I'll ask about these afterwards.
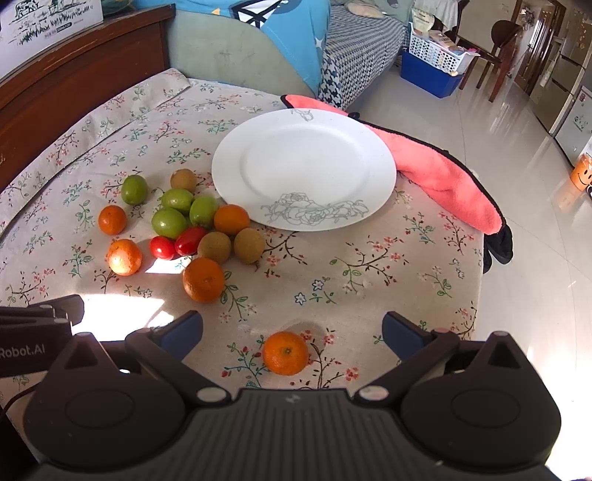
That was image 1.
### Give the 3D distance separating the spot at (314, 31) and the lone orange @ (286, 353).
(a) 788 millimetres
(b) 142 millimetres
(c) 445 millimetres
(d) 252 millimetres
c

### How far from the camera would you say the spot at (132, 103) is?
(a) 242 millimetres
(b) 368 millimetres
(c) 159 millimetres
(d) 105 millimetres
b

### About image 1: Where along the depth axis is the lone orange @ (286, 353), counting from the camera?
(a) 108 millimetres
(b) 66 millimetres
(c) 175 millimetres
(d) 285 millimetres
c

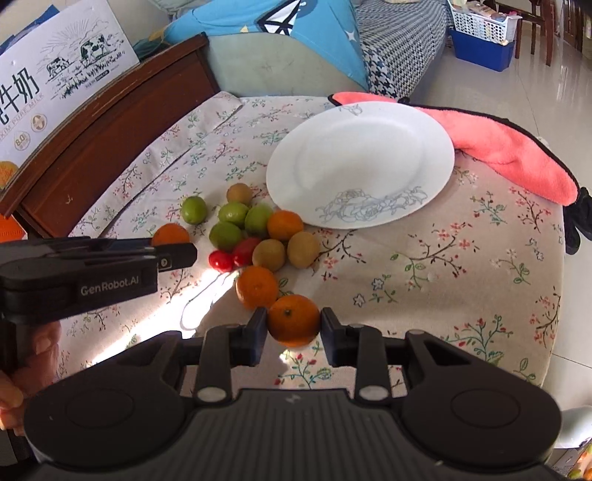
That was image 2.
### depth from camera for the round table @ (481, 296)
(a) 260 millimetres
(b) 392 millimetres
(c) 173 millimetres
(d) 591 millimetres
c

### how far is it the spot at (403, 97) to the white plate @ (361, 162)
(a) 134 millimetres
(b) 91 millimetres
a

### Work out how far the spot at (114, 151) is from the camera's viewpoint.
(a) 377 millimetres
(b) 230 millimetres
a

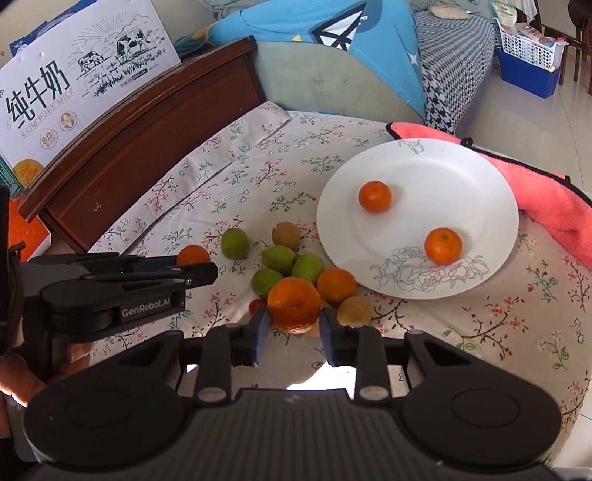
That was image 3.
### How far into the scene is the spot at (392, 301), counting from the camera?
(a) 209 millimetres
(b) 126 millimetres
a

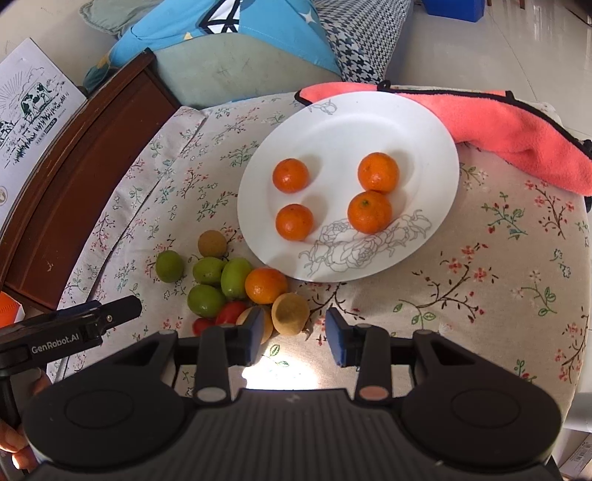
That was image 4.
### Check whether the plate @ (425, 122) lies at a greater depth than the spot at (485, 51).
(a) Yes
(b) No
b

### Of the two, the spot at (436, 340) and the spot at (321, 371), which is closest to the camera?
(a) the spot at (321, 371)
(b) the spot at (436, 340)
b

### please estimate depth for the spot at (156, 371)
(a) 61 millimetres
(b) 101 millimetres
a

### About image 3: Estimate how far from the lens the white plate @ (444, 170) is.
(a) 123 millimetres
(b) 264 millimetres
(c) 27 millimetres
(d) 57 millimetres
b

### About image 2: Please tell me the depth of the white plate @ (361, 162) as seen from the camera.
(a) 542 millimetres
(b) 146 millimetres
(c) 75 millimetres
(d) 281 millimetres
d

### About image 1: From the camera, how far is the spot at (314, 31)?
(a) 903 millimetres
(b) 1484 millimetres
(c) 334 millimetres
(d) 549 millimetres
c

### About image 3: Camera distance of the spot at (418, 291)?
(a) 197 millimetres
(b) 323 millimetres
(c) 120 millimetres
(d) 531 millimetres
a

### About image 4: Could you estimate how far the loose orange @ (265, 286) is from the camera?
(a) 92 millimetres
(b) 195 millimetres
b

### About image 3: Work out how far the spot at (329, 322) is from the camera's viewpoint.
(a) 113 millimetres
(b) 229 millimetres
a

